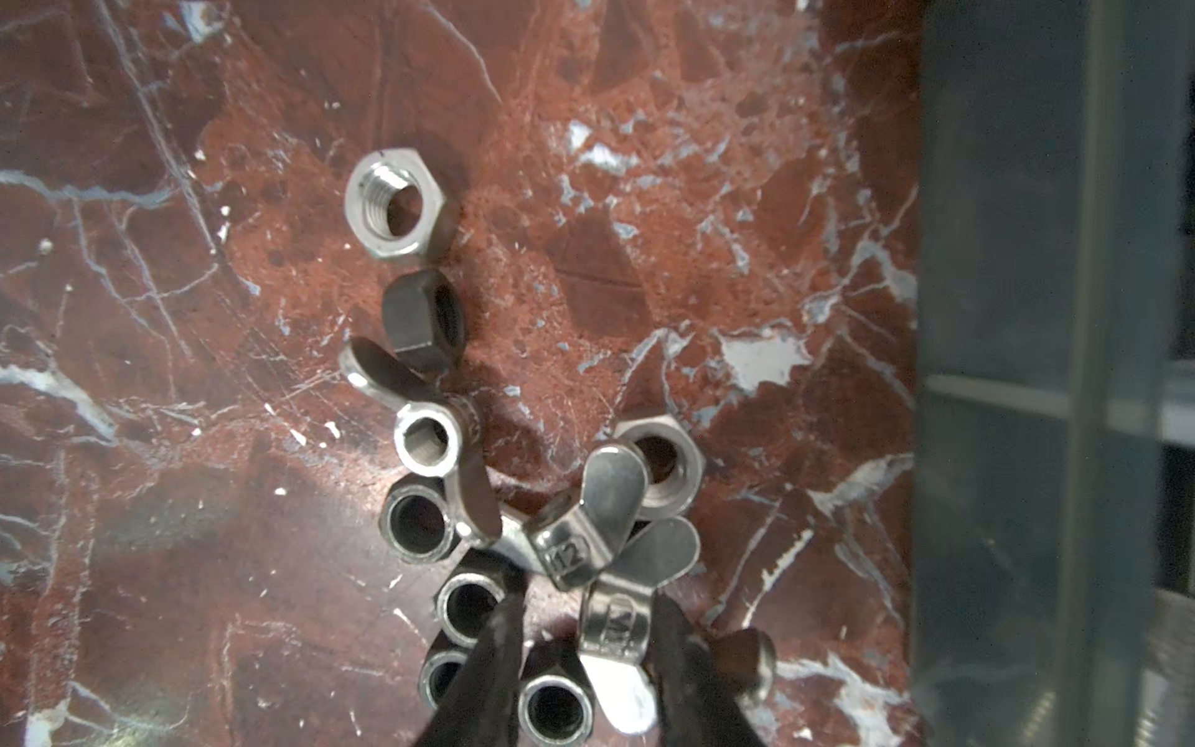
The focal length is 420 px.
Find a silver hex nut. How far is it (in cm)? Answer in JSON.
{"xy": [670, 449], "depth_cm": 11.0}
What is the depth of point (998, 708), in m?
0.08
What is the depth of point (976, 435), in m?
0.08
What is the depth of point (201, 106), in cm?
11.7
